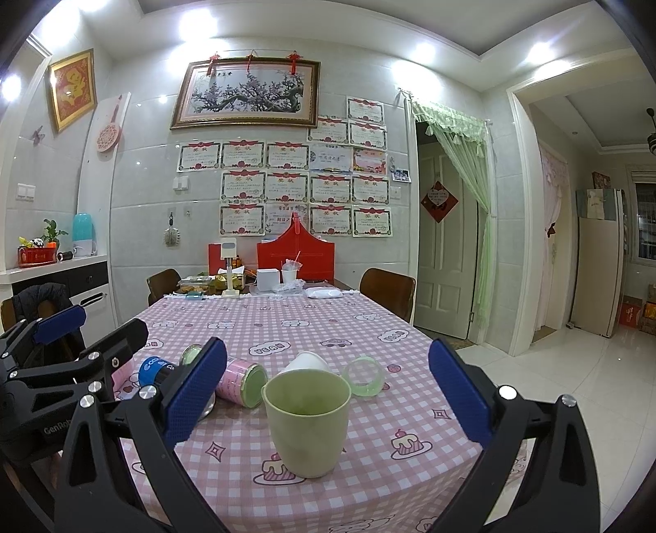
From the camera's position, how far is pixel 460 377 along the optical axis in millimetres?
80

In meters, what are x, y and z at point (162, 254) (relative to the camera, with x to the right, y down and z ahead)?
(-1.016, -0.084, 1.331)

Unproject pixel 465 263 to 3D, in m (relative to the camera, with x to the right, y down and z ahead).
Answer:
(1.297, -0.047, 2.123)

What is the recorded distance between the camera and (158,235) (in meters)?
1.310

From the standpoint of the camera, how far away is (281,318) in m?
0.731

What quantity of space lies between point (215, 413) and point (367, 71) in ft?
6.914

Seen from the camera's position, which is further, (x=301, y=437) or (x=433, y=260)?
(x=433, y=260)

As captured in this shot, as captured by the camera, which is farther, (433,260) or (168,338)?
(433,260)

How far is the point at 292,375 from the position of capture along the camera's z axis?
0.233 metres

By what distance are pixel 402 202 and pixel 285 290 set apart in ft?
3.522

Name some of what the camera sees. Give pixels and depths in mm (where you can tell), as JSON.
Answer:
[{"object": "pink checked table", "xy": [287, 324], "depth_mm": 687}, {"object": "pale green cup", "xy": [307, 422], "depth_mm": 173}, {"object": "clear green lid", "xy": [364, 382]}]

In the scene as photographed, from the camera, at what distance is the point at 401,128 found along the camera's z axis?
5.200 feet

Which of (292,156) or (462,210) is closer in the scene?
(292,156)

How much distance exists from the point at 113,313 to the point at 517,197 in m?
3.196

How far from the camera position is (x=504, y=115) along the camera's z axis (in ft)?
5.072

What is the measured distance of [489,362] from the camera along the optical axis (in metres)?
1.652

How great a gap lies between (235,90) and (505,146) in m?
2.208

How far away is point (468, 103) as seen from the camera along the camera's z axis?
1703mm
